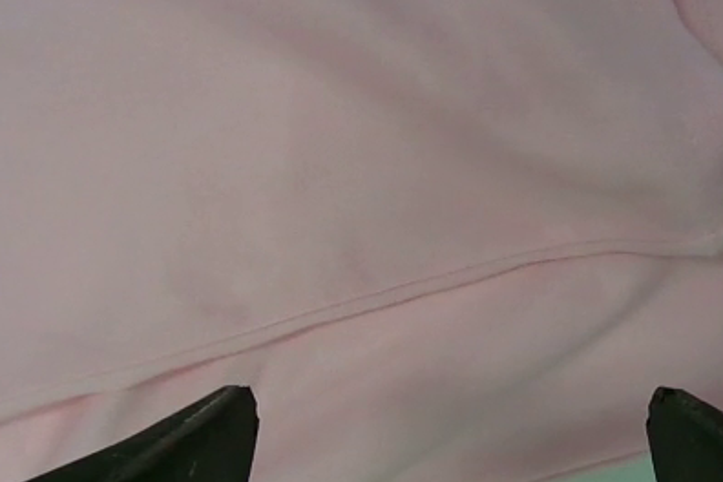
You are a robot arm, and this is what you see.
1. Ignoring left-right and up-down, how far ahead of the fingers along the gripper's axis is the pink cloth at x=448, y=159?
Roughly 8.2 centimetres ahead of the tips.
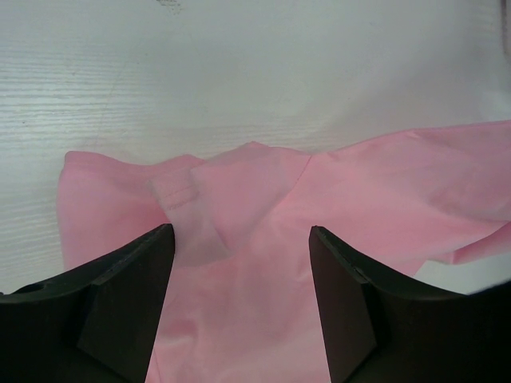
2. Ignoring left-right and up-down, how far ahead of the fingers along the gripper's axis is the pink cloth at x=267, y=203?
Roughly 7.0 centimetres ahead of the tips.
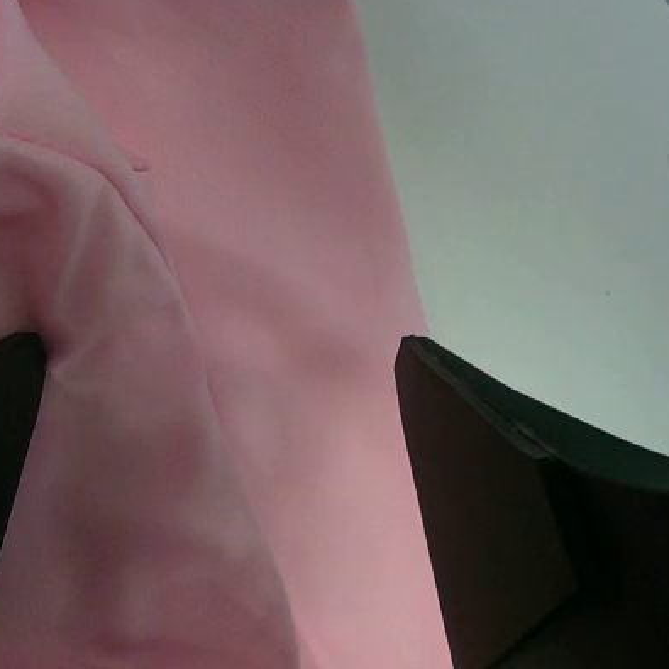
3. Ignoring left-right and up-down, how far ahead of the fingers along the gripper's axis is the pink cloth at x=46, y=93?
Roughly 3.4 centimetres ahead of the tips.
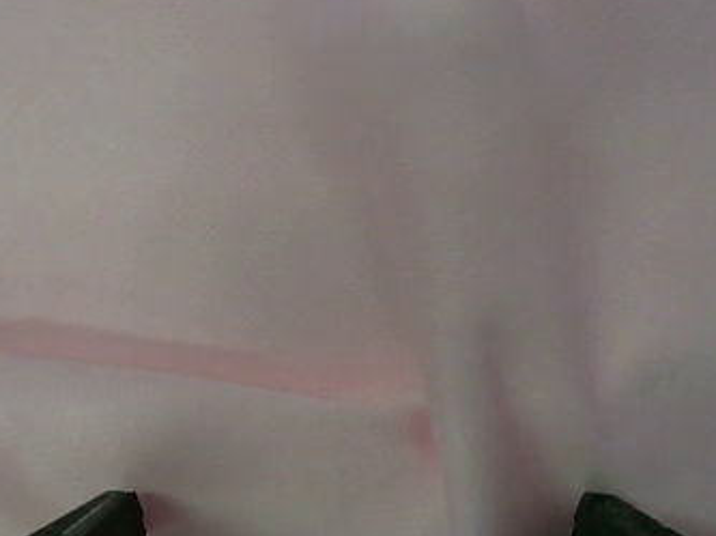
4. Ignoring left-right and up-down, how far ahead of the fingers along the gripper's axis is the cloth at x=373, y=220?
Roughly 3.2 centimetres ahead of the tips.
